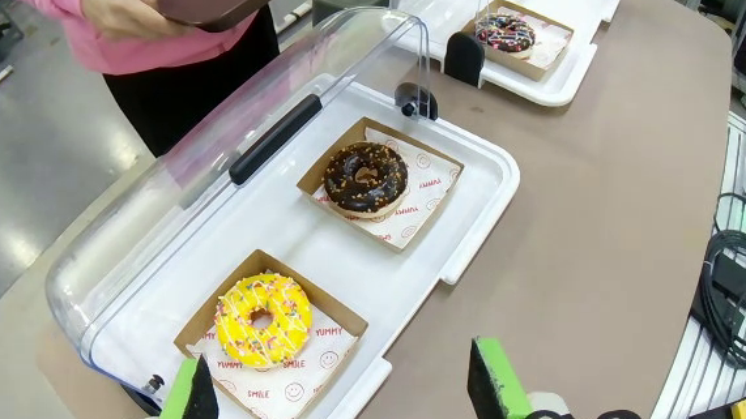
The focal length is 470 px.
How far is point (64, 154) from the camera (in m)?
1.87
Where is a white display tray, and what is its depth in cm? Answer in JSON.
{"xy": [265, 214], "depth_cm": 52.9}
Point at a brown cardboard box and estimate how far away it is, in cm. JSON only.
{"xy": [524, 67], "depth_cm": 59.8}
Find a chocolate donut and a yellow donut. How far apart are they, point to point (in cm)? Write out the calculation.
Chocolate donut: at (367, 175), depth ≈ 52.4 cm
Yellow donut: at (265, 347), depth ≈ 42.4 cm
Gap in the image plane ≈ 19.5 cm
Depth gap = 52.4 − 42.4 = 10.0 cm
Total distance = √(gap in the image plane² + depth gap²) = √(19.5² + 10.0²) = 21.9 cm
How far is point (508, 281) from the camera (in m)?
0.47
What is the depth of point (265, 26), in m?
0.85
